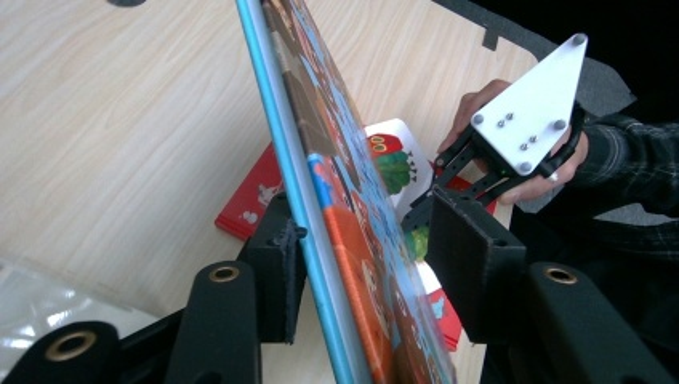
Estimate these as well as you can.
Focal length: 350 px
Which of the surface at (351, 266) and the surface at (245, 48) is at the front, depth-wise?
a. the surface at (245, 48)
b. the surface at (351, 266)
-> b
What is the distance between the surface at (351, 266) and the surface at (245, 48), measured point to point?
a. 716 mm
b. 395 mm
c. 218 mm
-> b
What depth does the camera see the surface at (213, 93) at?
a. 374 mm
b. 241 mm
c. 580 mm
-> a
